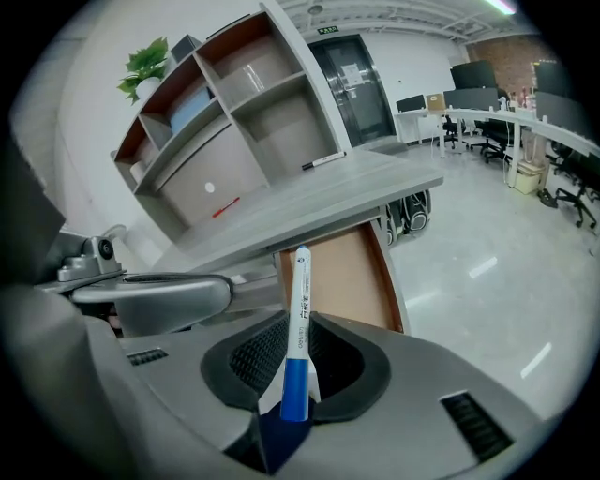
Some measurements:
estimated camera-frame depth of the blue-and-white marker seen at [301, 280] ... 125 mm.
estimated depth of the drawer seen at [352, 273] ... 258 mm.
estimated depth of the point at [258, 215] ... 278 mm.
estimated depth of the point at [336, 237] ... 288 mm.
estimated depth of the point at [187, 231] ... 639 mm.
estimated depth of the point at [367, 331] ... 69 mm.
